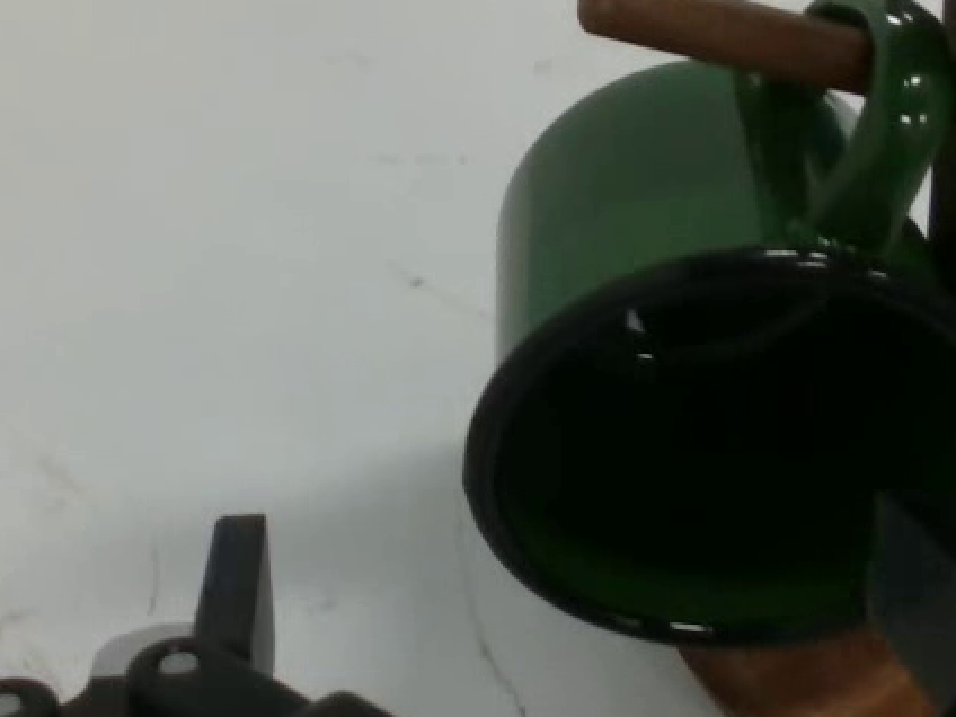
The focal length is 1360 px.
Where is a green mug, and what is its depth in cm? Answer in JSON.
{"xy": [733, 341], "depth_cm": 31.1}
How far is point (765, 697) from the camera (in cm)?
28.8
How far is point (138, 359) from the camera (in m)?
0.421
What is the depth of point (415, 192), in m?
0.444
